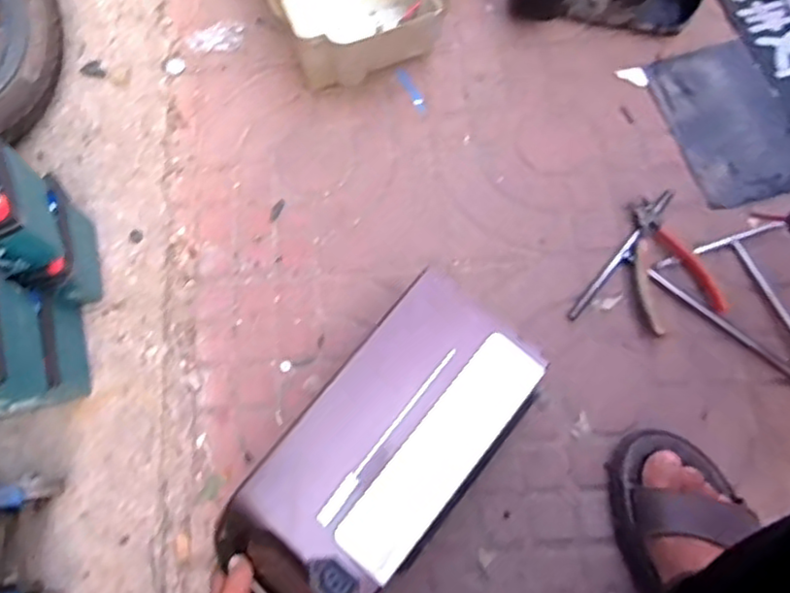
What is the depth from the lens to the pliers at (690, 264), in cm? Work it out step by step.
Edges: (633, 202), (648, 326)
Real size parallel to the image plane ≈ 13.6 cm
Apparent size = sqrt((648 - 633)^2 + (326 - 202)^2) = 125 px
Focal length ≈ 660 px
Depth = focal length * real size / apparent size = 660 * 13.6 / 125 = 71.8 cm
